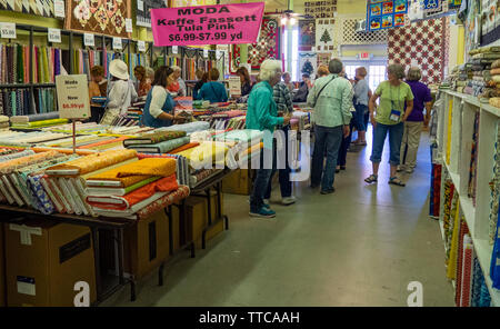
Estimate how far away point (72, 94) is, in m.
3.121
